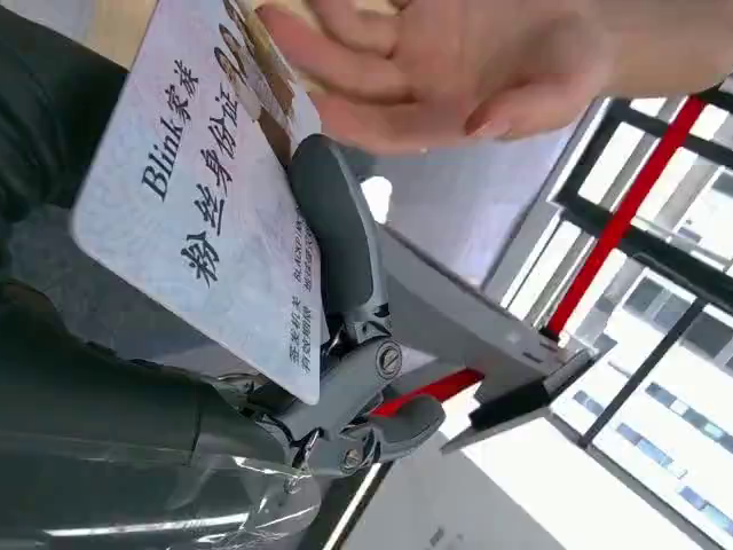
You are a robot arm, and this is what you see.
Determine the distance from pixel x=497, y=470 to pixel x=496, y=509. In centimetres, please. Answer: 21.1 centimetres
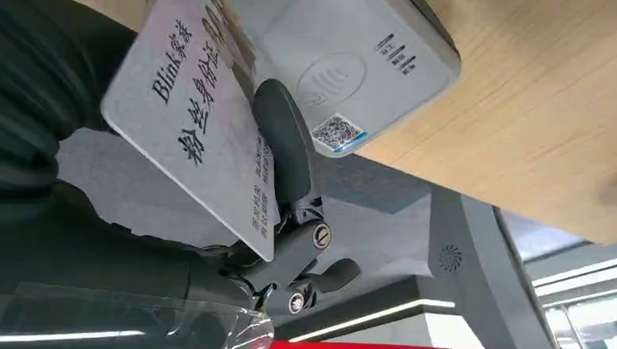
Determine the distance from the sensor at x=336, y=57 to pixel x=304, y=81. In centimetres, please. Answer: 1.8 centimetres
